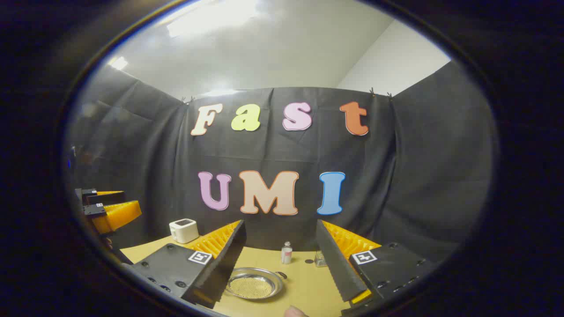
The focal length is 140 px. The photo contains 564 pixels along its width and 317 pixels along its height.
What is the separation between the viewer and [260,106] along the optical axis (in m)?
0.953

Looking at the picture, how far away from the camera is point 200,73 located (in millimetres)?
1339

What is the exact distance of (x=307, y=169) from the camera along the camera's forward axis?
84.4 cm

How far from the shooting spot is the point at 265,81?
149.7cm

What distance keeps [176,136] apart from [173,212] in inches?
30.39

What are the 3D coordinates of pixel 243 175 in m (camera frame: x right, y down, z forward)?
(-0.257, 0.097, 0.880)

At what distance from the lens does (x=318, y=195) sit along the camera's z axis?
814 mm

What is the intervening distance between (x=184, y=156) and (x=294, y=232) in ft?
3.394

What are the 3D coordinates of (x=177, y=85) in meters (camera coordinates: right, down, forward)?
(-1.618, -1.334, 1.374)

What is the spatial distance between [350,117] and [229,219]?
1163 mm

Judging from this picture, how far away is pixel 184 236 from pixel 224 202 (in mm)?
427

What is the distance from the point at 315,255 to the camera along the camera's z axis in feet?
2.355

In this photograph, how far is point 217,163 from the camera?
2.992ft

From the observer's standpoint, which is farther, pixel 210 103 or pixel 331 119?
pixel 210 103

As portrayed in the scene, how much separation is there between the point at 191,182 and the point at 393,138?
1.554 metres

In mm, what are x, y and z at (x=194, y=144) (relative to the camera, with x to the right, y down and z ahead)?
(-695, -157, 946)

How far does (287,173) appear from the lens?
850 millimetres

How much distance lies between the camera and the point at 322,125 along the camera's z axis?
34.46 inches

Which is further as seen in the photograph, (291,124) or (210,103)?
(210,103)

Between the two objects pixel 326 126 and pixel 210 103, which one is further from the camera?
pixel 210 103

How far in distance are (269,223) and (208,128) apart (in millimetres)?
905
